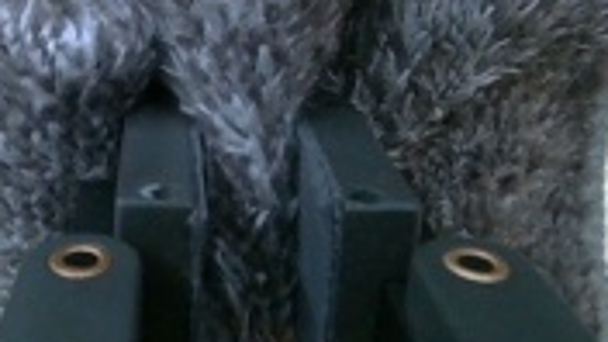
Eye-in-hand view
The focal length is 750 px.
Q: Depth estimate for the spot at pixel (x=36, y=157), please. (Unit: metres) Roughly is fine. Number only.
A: 0.09
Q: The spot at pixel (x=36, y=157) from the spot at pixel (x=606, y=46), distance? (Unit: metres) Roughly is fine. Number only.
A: 0.08
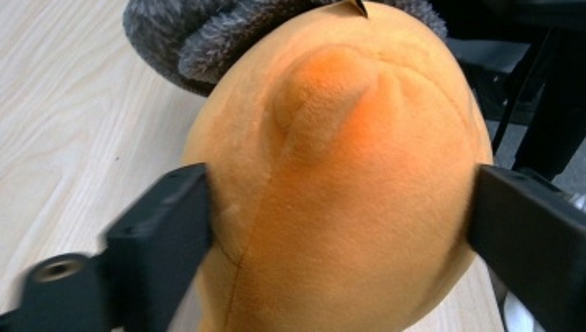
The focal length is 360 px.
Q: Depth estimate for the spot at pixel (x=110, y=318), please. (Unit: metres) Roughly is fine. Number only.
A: 0.06
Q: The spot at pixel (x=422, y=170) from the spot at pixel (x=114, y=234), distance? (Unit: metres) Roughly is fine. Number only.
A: 0.07
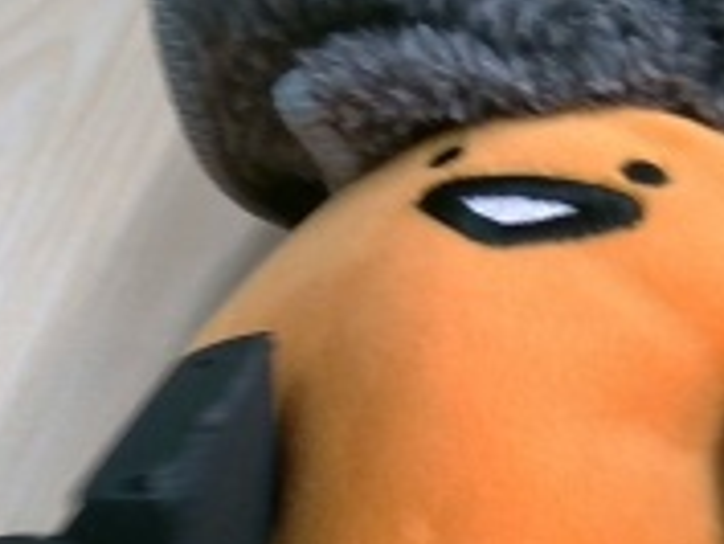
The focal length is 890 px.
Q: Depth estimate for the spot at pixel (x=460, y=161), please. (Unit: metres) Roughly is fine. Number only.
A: 0.11
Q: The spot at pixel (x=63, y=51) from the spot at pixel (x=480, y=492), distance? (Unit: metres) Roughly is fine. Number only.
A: 0.23
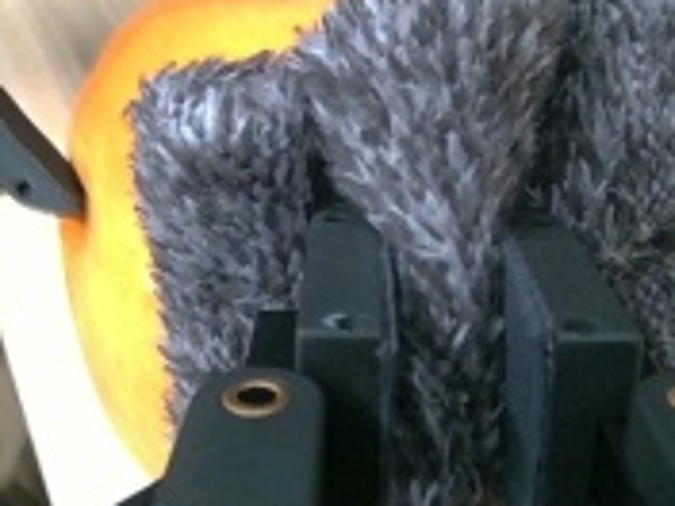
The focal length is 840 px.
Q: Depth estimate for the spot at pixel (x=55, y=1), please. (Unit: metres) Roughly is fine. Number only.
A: 0.34
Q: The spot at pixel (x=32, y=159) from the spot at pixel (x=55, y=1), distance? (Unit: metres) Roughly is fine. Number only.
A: 0.20
